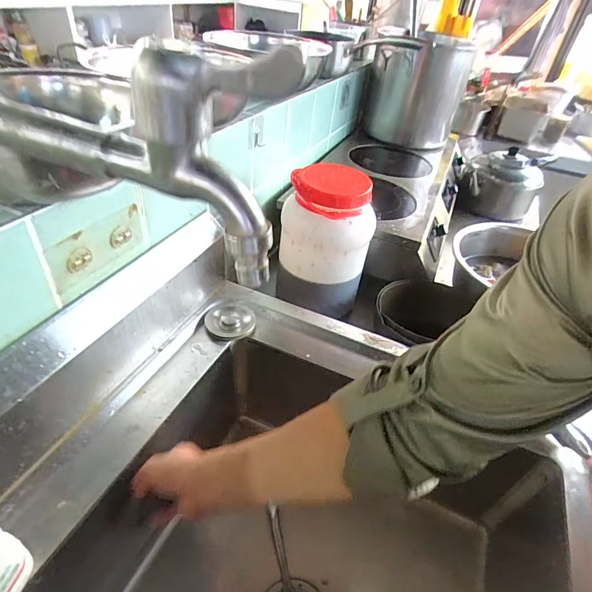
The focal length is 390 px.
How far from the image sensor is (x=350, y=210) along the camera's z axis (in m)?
0.66

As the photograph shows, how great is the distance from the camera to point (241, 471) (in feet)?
1.37

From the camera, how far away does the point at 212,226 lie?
68.8cm

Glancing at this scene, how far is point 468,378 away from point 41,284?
43.2cm

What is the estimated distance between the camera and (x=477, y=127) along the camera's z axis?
1434mm

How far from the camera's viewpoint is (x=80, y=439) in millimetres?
489

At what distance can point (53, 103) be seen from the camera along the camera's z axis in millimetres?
452

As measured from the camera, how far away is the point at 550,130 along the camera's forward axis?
59.02 inches

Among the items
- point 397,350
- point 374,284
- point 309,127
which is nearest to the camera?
point 397,350

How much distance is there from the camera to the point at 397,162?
1176 mm

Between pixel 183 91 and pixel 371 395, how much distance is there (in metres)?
0.29

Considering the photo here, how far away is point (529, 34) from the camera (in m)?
1.91

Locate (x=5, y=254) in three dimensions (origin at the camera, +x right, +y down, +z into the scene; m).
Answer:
(-0.278, -0.039, 0.375)

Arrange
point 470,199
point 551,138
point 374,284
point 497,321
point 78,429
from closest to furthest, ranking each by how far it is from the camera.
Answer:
1. point 497,321
2. point 78,429
3. point 374,284
4. point 470,199
5. point 551,138

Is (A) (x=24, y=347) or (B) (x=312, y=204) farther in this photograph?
(B) (x=312, y=204)

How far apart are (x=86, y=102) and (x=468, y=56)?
3.112 ft

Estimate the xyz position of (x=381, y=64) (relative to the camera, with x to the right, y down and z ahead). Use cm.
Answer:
(22.4, -60.9, 102.8)

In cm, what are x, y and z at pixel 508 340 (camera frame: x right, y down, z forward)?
(14.1, 2.9, 25.9)

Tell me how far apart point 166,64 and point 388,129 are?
1.21 meters

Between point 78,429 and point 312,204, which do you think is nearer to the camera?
point 78,429

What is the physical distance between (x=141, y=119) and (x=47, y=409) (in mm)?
426

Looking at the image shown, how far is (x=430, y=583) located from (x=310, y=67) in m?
1.20

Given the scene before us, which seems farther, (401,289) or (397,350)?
(401,289)
